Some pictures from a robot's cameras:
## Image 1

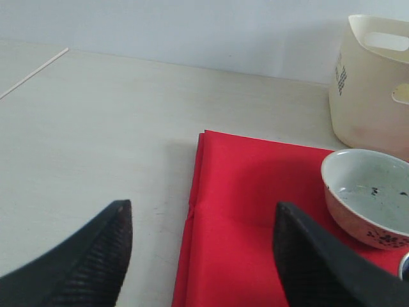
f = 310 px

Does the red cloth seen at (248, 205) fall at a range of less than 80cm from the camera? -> Yes.
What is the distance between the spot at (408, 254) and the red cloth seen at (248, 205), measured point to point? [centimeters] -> Best guess: 14.8cm.
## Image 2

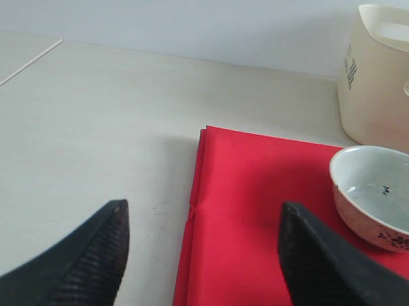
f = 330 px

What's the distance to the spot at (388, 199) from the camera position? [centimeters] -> It's 36.0cm away.
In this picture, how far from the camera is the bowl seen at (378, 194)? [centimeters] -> Roughly 36.7cm from the viewpoint.
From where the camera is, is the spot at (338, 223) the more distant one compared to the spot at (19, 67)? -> No.
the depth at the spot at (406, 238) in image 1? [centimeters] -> Roughly 26.8cm.
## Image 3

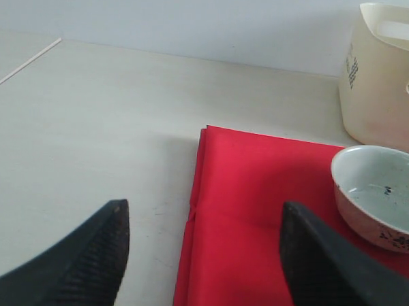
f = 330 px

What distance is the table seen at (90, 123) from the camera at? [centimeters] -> 45.9cm, roughly.
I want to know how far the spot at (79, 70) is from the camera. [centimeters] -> The depth is 57.9cm.
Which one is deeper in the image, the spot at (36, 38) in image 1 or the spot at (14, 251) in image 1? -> Farther: the spot at (36, 38) in image 1
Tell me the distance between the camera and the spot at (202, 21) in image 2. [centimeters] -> Estimated at 61.7cm.
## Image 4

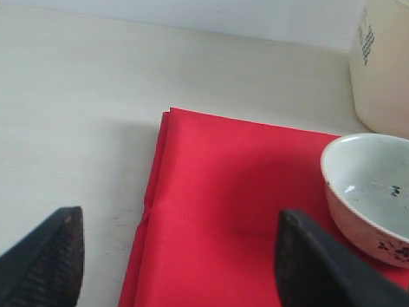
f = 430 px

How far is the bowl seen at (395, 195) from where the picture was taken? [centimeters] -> The depth is 39.1cm.
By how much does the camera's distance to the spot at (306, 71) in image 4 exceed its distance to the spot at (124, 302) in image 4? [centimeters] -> Roughly 30.2cm farther from the camera.
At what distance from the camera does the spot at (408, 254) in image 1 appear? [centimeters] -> Around 24.3cm.
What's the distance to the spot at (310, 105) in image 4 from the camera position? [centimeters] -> It's roughly 52.2cm from the lens.
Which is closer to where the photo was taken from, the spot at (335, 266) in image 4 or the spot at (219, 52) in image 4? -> The spot at (335, 266) in image 4, by the look of it.
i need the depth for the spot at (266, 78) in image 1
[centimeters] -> The spot at (266, 78) in image 1 sits about 65.6cm away.
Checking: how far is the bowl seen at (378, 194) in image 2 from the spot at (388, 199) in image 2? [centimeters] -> I get 1.0cm.
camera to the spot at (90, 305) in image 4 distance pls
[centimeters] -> Roughly 28.8cm from the viewpoint.
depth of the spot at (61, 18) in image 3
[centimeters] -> The camera is 65.3cm from the spot at (61, 18) in image 3.
